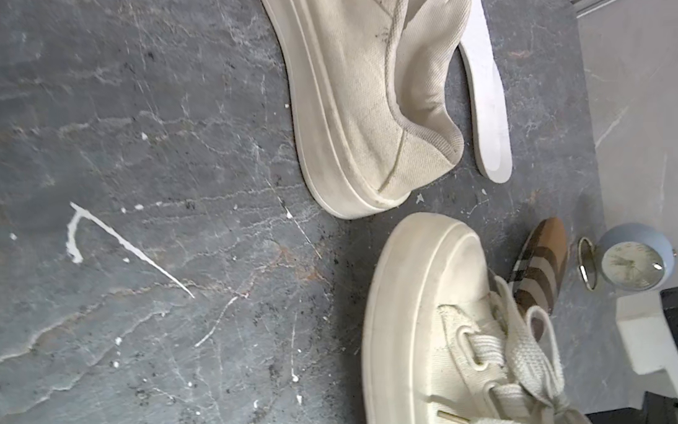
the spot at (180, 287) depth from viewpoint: 8 in
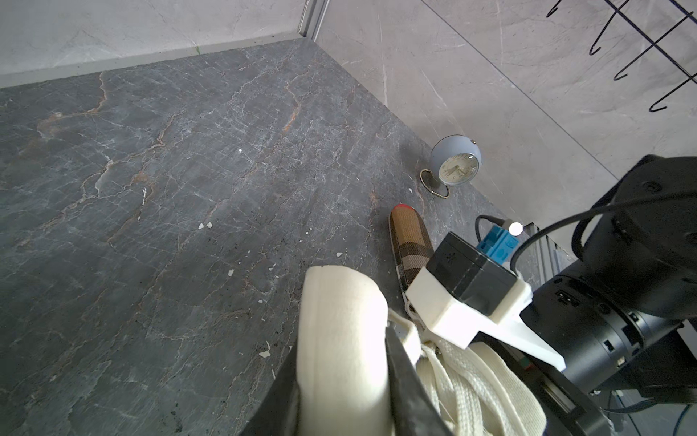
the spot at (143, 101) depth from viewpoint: 11 in
